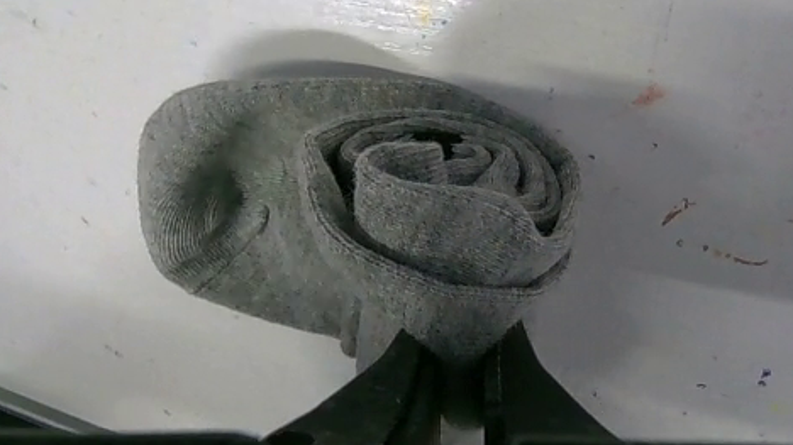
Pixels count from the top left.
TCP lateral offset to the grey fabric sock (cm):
left by 2.0
